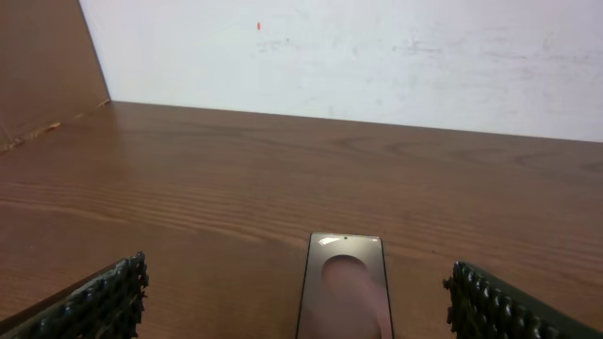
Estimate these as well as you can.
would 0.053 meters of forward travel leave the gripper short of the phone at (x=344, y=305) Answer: yes
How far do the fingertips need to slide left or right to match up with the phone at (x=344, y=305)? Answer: right: 3.7 centimeters
